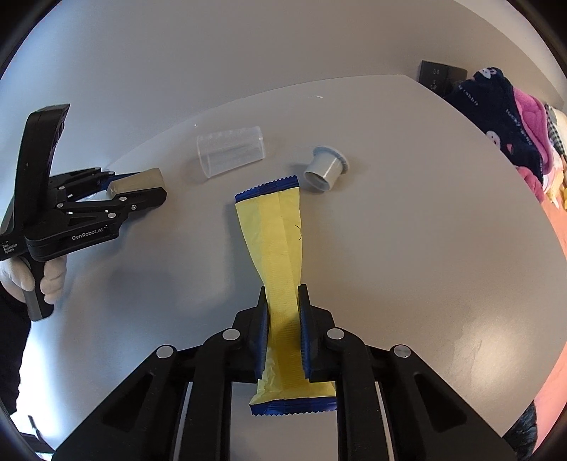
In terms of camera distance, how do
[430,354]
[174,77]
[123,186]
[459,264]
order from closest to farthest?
1. [430,354]
2. [459,264]
3. [123,186]
4. [174,77]

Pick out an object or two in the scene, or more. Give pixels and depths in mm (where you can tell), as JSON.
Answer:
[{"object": "clear plastic cup", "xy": [230, 152]}, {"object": "black socket block", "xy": [441, 76]}, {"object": "small grey capsule", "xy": [326, 168], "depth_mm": 157}]

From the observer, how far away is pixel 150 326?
138 millimetres

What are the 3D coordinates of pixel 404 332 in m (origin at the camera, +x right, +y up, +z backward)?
(0.075, -0.059, -0.112)

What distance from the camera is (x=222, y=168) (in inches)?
7.78

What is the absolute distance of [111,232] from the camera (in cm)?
14.0

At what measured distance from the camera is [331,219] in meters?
0.158

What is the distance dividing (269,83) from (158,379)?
0.349 metres

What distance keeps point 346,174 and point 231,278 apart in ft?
0.412

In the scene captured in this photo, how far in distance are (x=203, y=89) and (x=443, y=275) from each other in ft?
1.150

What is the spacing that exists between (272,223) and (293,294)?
4.7 cm

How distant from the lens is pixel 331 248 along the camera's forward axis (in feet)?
0.483

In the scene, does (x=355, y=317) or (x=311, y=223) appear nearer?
(x=355, y=317)

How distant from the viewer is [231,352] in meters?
0.070

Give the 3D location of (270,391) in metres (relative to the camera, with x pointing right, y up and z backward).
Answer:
(-0.007, -0.074, -0.086)

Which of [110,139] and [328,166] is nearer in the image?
[328,166]

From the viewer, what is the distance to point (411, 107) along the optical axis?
21.7cm

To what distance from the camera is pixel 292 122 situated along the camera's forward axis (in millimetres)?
223
